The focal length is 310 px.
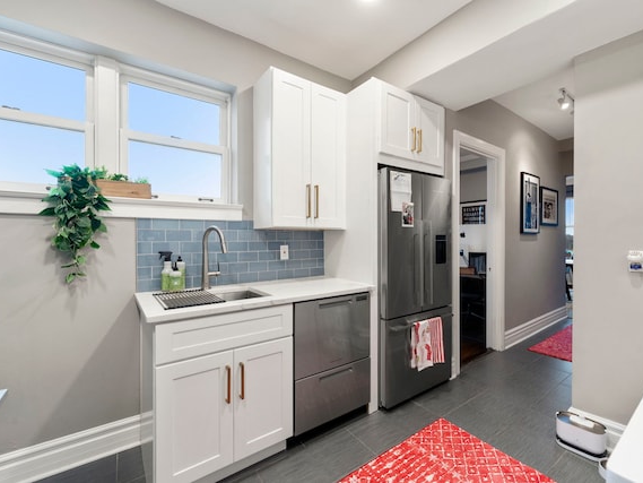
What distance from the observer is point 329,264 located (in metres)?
2.70

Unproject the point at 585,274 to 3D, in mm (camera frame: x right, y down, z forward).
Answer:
(1710, 211, 1906)

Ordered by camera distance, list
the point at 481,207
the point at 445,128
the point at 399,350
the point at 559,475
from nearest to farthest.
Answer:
the point at 559,475 < the point at 399,350 < the point at 445,128 < the point at 481,207

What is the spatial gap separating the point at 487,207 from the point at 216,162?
114 inches

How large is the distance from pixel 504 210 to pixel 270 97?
2749mm

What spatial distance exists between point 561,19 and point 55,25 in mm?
2786

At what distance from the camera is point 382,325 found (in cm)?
224

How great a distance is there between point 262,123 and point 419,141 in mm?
1252

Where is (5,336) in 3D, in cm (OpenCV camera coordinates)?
(-166, 50, 166)

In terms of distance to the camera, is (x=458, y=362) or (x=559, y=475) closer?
(x=559, y=475)

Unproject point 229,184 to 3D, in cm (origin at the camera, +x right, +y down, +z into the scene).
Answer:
(-71, -44, 241)

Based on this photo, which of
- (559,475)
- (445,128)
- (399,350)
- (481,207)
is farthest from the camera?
(481,207)

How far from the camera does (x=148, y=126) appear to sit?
2.16 metres

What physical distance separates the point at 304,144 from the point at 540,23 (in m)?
1.54

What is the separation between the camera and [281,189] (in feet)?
7.09

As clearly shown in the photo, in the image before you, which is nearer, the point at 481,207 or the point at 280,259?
the point at 280,259

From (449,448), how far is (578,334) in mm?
1121

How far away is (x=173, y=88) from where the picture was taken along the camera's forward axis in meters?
2.26

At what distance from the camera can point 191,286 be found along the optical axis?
212 centimetres

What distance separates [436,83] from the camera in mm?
2293

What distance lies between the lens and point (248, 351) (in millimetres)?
1663

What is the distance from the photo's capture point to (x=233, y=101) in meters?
2.40
